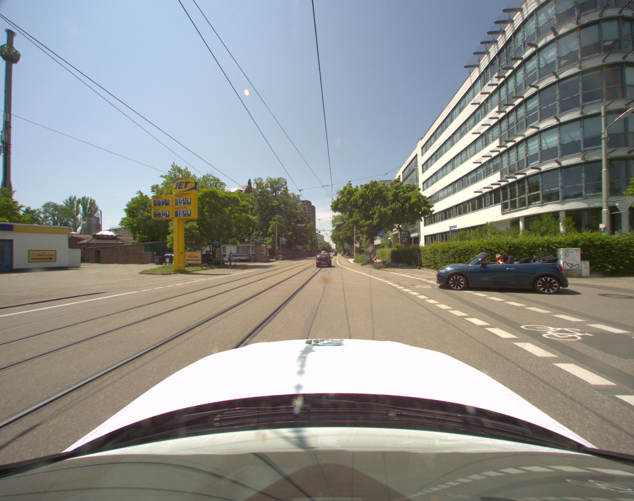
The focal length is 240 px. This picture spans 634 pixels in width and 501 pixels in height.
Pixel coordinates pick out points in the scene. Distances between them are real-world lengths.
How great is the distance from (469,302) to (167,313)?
8.31m

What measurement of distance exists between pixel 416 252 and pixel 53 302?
22.6 meters

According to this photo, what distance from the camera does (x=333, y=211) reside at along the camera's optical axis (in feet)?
100.0

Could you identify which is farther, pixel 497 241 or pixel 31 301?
pixel 497 241

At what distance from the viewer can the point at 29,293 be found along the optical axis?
35.0ft

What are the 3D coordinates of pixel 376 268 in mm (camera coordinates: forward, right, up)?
(21387, 4922, -1729)

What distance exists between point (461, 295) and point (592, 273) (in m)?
8.76

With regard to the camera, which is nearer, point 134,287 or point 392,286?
point 392,286

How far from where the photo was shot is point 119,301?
829 centimetres

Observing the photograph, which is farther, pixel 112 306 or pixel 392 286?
pixel 392 286

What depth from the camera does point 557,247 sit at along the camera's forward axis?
37.9 ft

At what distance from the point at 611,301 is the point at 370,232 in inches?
631

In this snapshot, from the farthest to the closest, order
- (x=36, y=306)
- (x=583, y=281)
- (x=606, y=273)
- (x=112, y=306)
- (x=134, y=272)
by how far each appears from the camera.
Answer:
(x=134, y=272) → (x=606, y=273) → (x=583, y=281) → (x=36, y=306) → (x=112, y=306)

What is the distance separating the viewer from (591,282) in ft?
32.2

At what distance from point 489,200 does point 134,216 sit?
50.2m

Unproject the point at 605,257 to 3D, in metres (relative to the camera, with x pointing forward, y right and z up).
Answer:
(11.01, 13.20, -0.41)

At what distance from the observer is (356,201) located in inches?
911

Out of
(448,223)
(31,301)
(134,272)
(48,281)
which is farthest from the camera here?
(448,223)

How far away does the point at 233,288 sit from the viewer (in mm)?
11117

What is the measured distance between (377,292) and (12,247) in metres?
34.2

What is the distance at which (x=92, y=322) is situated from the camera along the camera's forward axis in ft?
18.6

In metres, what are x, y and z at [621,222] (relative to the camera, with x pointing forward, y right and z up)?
(15.54, 19.67, 1.69)

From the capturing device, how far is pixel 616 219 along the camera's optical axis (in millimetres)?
16034
